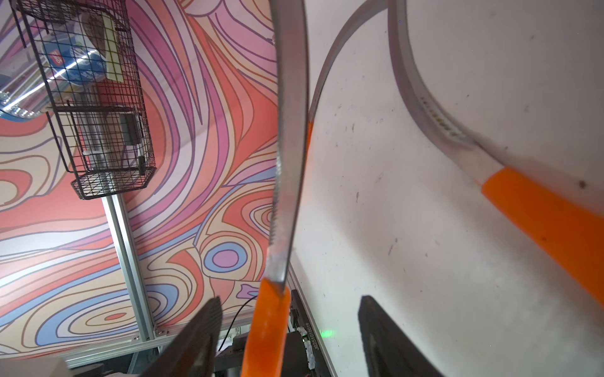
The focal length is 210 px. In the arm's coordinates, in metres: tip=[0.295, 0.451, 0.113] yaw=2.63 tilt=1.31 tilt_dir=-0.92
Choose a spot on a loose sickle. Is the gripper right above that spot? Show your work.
Loose sickle: pixel (539, 221)
Where the gripper would land: (457, 279)
Error right in the picture: about 0.036 m
Error up in the picture: about 0.040 m
Picture right, in the arm's axes = (cos(yaw), sin(yaw)) = (cos(2.63), sin(2.63)) = (-0.872, 0.490)
Picture up, in the arm's axes = (-sin(yaw), cos(yaw)) = (-0.490, -0.872)
Move = error right * picture right + error up * picture up = 0.036 * (-0.872, 0.490) + 0.040 * (-0.490, -0.872) = (-0.051, -0.017) m
Goal = tip + move = (0.295, 0.451) + (-0.051, -0.017) = (0.244, 0.434) m
Distance to move = sqrt((-0.051)^2 + (-0.017)^2) = 0.054 m
Lined up (within 0.02 m)? 0.054 >= 0.02, so no
